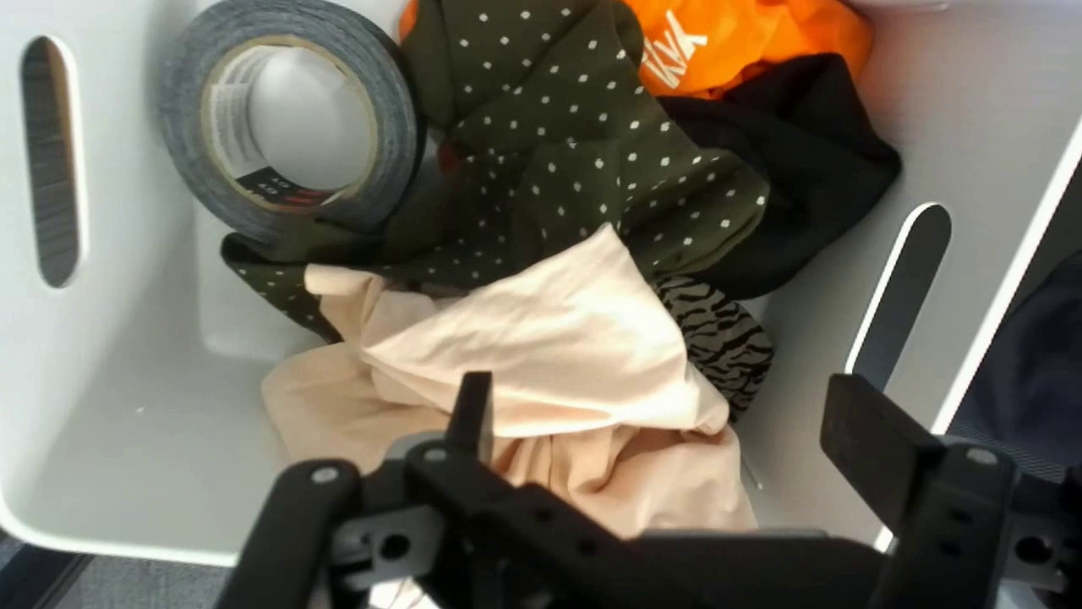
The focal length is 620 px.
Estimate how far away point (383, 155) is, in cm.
30.7
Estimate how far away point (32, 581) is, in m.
0.873
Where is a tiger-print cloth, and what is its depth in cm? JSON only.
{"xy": [718, 346], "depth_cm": 37.0}
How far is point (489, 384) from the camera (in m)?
0.149
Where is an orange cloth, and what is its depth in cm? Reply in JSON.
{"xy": [761, 35], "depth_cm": 29.0}
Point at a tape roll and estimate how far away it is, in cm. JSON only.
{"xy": [186, 111], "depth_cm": 29.3}
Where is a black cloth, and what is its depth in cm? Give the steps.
Position in the image: (819, 161)
Edges: (756, 76), (811, 259)
Apparent size = √((811 - 756)² + (259 - 76)²) = 191 px
True size ≈ 9.7 cm
Depth = focal length · true size / apparent size = 620 · 9.7 / 191 = 31.5 cm
